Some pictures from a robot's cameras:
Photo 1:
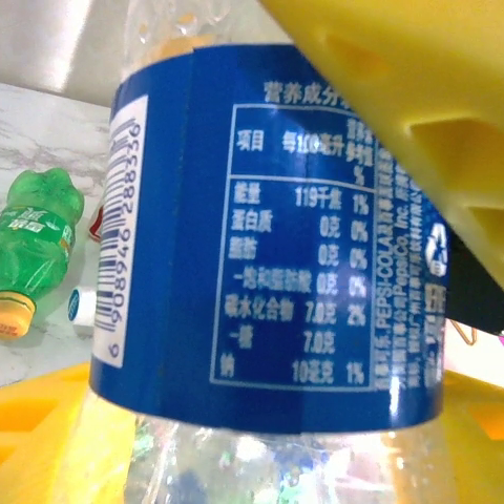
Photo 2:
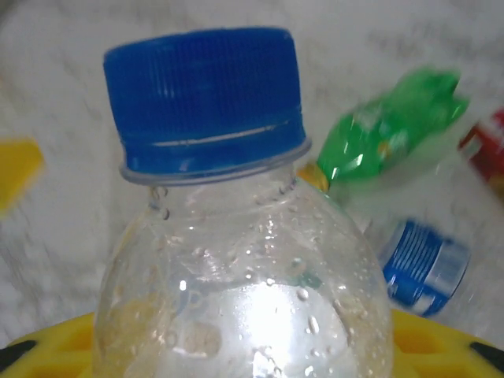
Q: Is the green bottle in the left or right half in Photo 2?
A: right
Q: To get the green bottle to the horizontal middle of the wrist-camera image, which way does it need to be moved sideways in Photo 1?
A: right
